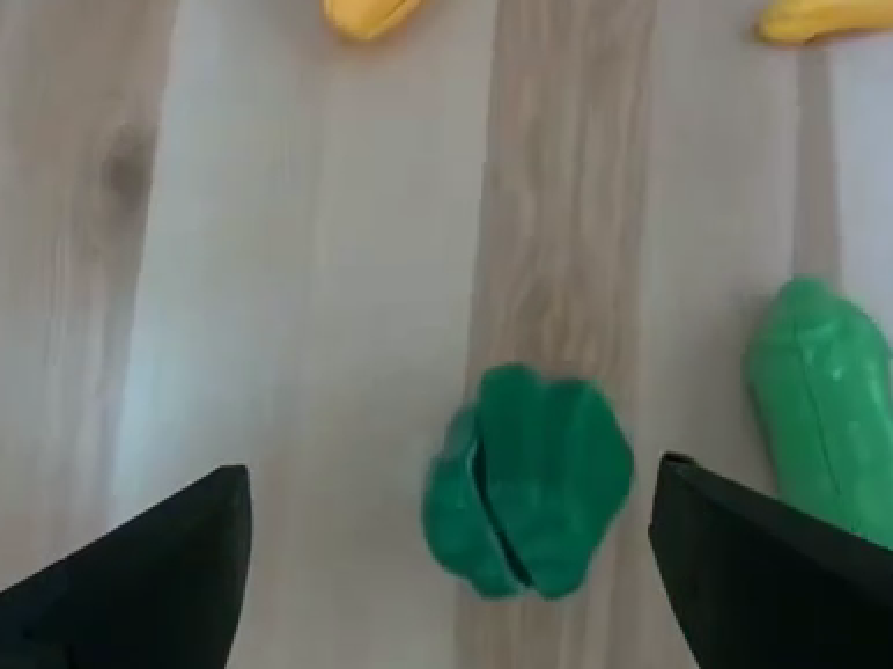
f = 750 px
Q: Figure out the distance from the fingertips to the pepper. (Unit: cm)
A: Something like 4.6 centimeters.
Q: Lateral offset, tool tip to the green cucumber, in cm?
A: 10.0 centimeters right or so.
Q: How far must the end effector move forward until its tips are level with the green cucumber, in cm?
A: 6.8 centimeters.
